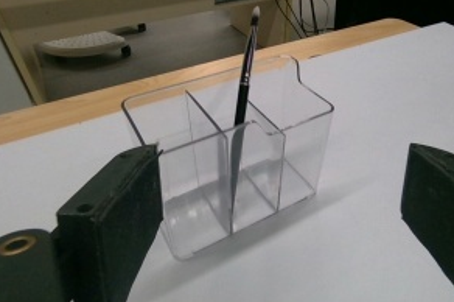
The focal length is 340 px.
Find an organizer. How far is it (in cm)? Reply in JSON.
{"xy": [241, 172], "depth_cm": 21.3}
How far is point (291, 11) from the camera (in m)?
1.669
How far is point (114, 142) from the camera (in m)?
0.333
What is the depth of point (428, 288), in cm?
22.1
